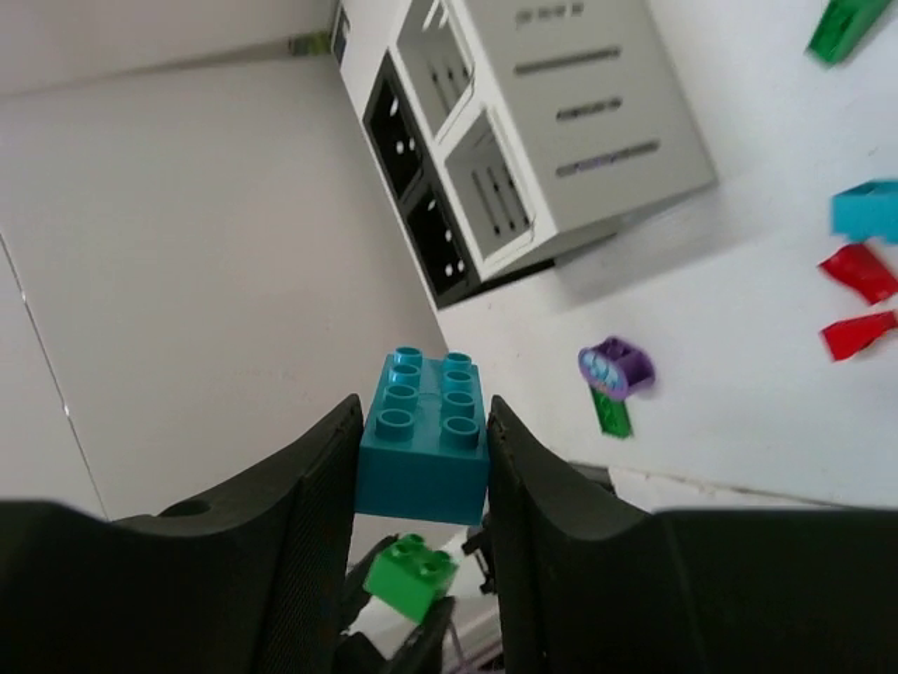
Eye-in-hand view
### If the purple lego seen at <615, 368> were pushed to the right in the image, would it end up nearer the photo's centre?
No

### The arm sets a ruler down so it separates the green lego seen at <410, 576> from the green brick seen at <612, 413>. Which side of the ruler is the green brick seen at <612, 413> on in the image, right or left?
Right

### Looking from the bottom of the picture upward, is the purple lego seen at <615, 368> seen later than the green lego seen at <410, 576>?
Yes

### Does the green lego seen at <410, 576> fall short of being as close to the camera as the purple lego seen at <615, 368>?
No

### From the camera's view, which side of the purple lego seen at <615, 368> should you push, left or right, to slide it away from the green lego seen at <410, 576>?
Left

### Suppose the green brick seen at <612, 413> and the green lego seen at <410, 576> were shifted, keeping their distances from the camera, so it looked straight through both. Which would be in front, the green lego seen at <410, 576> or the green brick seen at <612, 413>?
The green lego

